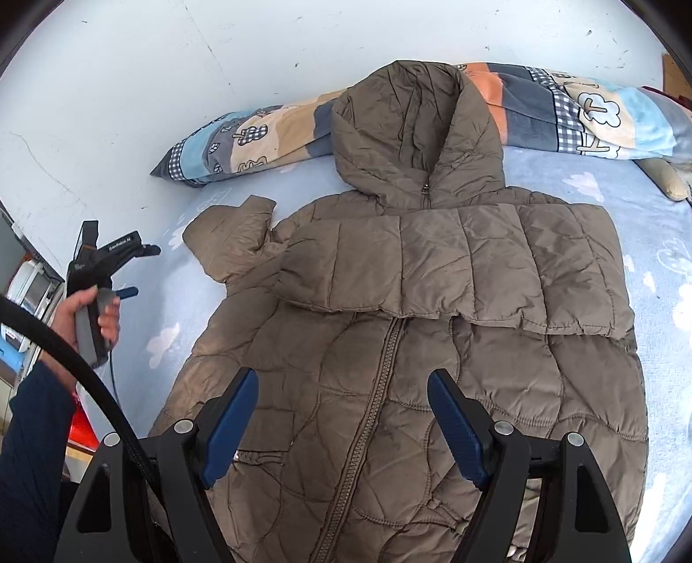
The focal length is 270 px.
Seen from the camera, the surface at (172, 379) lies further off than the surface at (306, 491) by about 186mm.
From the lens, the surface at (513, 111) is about 415mm away.
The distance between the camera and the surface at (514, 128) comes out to 432mm.
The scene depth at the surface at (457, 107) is 325mm.
